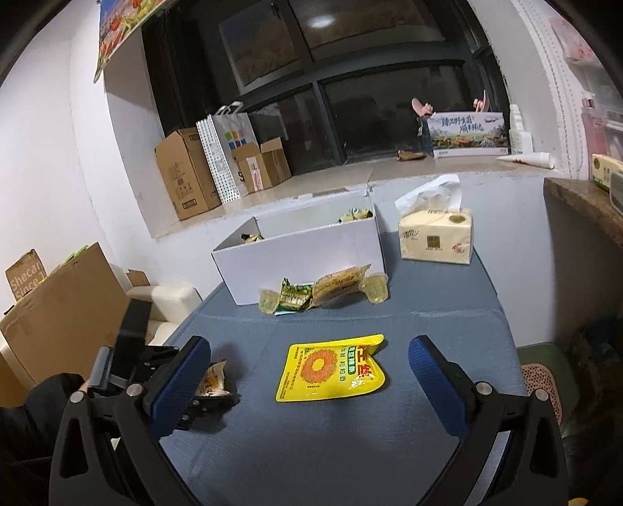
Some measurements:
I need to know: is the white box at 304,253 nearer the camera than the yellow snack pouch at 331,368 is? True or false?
false

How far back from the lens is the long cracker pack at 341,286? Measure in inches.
The distance between the lens and the long cracker pack at 341,286 is 13.0 inches.

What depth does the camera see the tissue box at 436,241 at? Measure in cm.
The tissue box at 436,241 has a depth from the camera of 36.5 centimeters.

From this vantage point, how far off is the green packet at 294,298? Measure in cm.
The green packet at 294,298 has a depth from the camera of 38.0 centimeters.

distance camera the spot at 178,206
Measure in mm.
The estimated depth of the spot at 178,206 from the camera is 989 millimeters.

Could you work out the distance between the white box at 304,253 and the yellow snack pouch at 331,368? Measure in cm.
From the white box at 304,253 to the yellow snack pouch at 331,368 it is 18.5 centimeters.

